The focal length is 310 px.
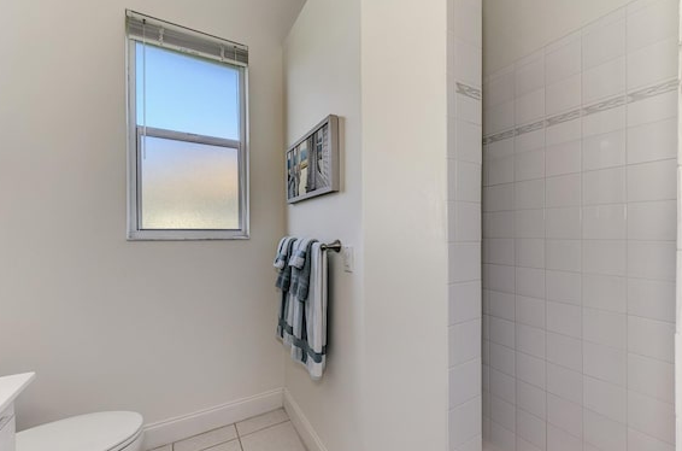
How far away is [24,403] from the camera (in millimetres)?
1499

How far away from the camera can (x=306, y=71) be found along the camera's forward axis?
1.75m

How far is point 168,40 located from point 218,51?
0.88ft

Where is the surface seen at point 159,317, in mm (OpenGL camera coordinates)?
(-1021, -524, -1771)

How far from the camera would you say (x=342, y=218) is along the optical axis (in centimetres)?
135

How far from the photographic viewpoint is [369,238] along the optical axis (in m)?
1.19

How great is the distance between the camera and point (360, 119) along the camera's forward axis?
1.23 meters

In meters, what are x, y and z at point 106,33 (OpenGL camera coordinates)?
(-1.23, 1.01, -1.69)

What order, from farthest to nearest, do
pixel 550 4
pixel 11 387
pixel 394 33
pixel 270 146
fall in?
pixel 270 146 → pixel 550 4 → pixel 394 33 → pixel 11 387

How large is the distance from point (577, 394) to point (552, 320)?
0.99 feet

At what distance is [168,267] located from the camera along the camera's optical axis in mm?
1796

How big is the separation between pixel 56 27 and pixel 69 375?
5.67 ft

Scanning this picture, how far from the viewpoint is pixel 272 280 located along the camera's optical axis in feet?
6.78

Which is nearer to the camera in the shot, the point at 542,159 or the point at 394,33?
the point at 394,33

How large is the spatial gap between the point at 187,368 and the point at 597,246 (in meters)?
2.14

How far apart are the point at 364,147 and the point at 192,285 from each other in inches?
52.2

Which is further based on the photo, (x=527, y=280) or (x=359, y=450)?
(x=527, y=280)

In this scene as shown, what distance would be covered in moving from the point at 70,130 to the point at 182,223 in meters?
0.68

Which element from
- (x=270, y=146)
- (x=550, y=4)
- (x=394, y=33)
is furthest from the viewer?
(x=270, y=146)

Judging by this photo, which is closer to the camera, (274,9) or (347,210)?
(347,210)

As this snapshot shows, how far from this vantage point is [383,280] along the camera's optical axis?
115 centimetres

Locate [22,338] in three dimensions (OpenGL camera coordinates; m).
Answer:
(-1.50, -0.54, -1.50)

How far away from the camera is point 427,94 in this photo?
3.29 ft
